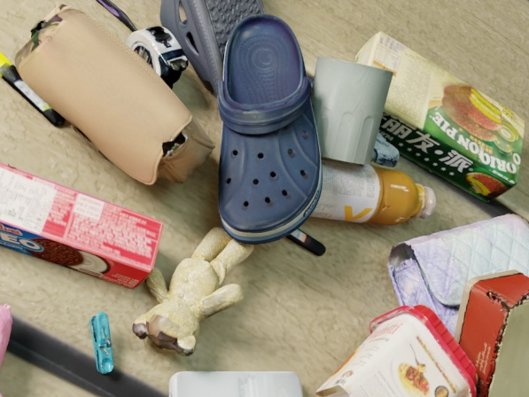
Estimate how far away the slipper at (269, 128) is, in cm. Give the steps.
Edges: (268, 14), (271, 241)
True size across the line of sight ≈ 22.9 cm
Size in pixels = √((271 - 268)² + (241 - 14)²) = 227 px
Focal length ≈ 810 px
Depth = focal length · true size / size in pixels = 810 · 22.9 / 227 = 81.7 cm
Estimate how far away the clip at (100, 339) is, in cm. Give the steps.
Edges: (98, 312), (105, 374)
True size across the line of sight ≈ 5.7 cm
Size in pixels = √((105 - 98)² + (374 - 312)²) = 62 px
Depth = focal length · true size / size in pixels = 810 · 5.7 / 62 = 74.5 cm
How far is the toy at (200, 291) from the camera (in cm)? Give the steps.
Edges: (252, 245), (157, 348)
True size across the line of sight ≈ 13.6 cm
Size in pixels = √((252 - 157)² + (348 - 245)²) = 140 px
Depth = focal length · true size / size in pixels = 810 · 13.6 / 140 = 78.7 cm
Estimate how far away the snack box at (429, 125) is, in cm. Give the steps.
Edges: (354, 61), (521, 162)
True size across the line of sight ≈ 24.8 cm
Size in pixels = √((521 - 354)² + (162 - 61)²) = 195 px
Depth = focal length · true size / size in pixels = 810 · 24.8 / 195 = 103.0 cm
